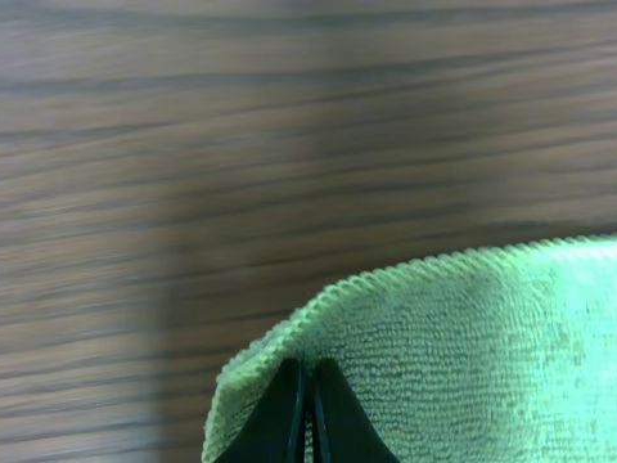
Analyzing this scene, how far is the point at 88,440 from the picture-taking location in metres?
0.100

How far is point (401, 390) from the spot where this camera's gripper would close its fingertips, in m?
0.026

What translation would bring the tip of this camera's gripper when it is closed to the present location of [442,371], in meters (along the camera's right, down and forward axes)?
(0.035, 0.000, 0.007)

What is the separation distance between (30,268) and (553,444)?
13.8 centimetres

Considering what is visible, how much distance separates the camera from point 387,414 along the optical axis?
0.100 m

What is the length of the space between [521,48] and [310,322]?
8.6cm

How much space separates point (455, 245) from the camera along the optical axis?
0.332 feet

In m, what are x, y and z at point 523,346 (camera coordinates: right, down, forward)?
(0.053, 0.028, 0.103)

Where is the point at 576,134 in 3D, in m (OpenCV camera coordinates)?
(0.066, -0.024, 0.103)

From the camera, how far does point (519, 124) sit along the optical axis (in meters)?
0.103

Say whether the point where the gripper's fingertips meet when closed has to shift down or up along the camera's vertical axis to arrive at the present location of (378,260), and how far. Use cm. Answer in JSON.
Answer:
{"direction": "up", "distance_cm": 2.7}

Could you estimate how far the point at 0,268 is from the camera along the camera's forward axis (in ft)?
0.342

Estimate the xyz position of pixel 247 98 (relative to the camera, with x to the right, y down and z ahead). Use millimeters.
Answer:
(-15, -34, 106)

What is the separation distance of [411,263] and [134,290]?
6.9 centimetres

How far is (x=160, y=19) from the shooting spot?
0.108 m

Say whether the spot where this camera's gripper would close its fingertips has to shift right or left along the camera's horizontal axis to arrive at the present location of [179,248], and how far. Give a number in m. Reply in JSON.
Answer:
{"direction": "left", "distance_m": 0.030}

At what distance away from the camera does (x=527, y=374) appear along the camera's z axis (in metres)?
0.103

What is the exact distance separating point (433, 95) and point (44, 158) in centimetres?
10.1

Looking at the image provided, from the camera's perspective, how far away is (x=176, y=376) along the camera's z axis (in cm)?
10.1

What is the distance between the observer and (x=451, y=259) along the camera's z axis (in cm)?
10.2

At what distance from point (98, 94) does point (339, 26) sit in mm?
65
